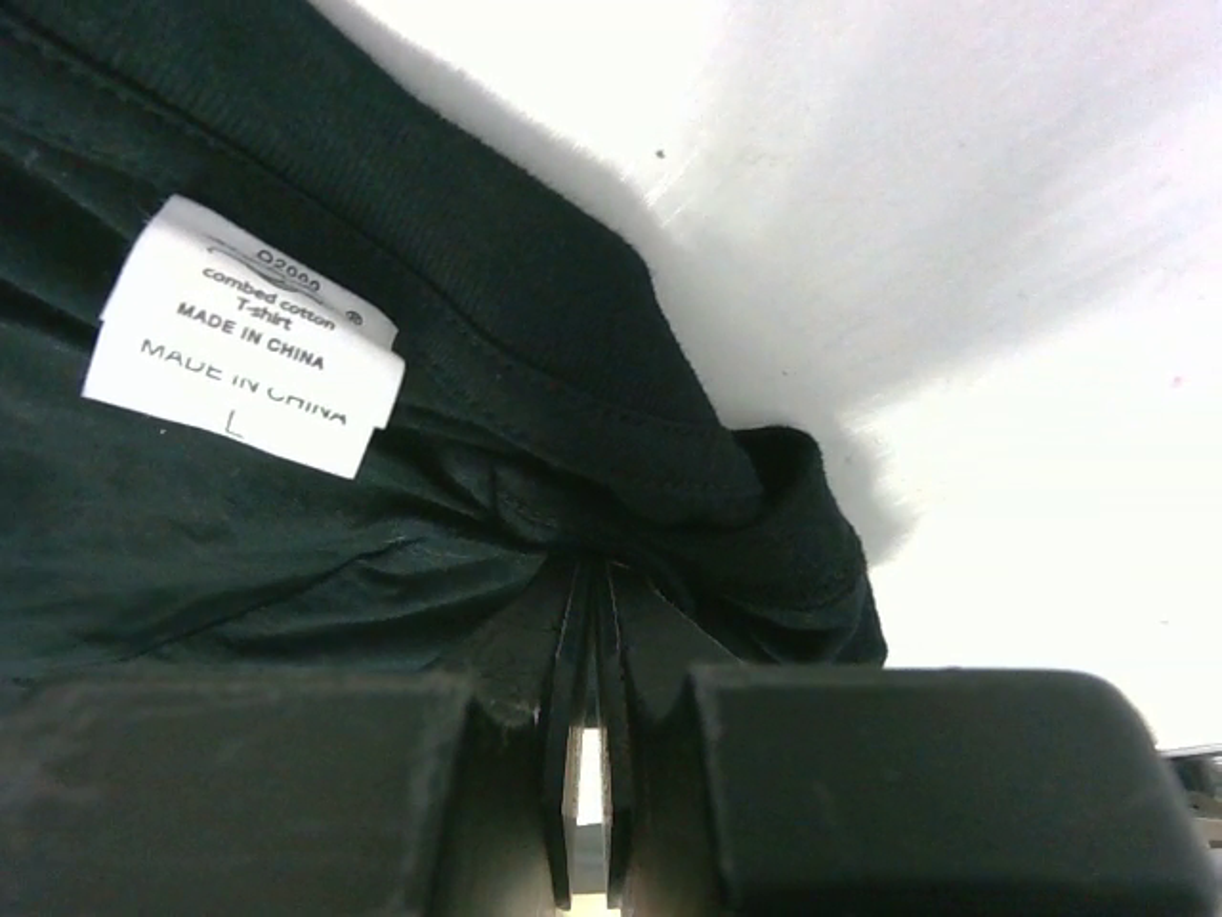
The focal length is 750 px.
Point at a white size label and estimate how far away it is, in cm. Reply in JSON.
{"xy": [245, 339], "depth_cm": 7.4}
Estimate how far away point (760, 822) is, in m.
0.031
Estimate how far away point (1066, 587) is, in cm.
15.0
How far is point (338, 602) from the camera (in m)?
0.139
